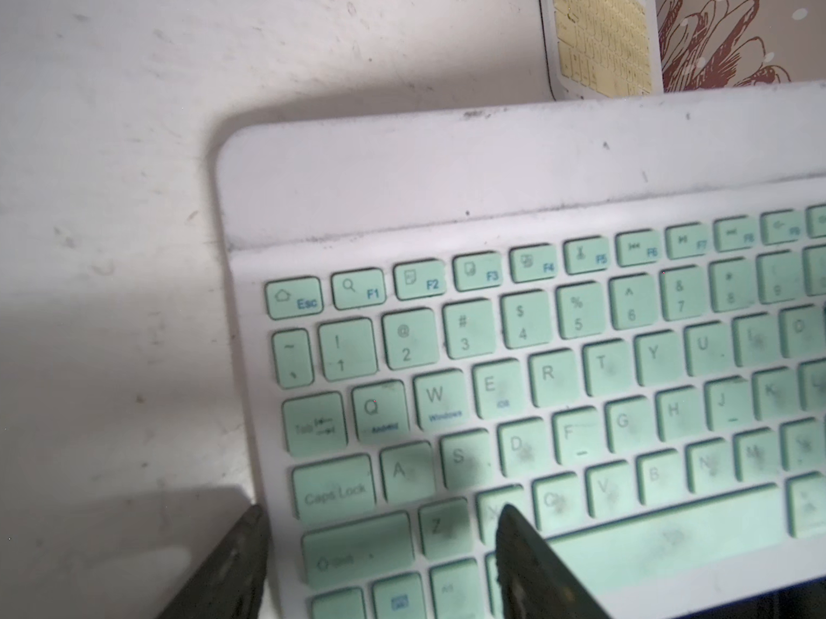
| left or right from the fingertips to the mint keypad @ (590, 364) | right |
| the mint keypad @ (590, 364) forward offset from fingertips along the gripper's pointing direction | 2.3 cm |
